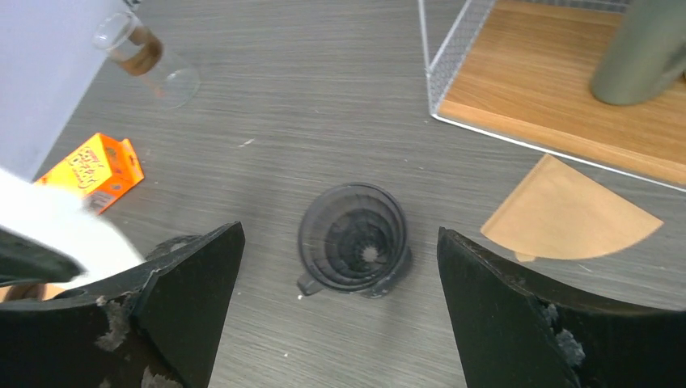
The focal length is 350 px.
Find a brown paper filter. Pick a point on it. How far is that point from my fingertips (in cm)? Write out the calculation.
Where the fingertips would meet: pixel (337, 234), depth ≈ 14.9 cm
Brown paper filter: pixel (563, 220), depth ≈ 34.7 cm
Forward = object depth − fingertip depth = 34.7 − 14.9 = 19.8 cm
Right of the fingertips ≈ 22.2 cm
Down from the fingertips ≈ 0.8 cm
Distance = √(forward² + right² + down²) = √(19.8² + 22.2² + 0.8²) = 29.8 cm
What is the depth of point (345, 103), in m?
0.49
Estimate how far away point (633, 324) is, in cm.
4.9
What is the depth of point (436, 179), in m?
0.41
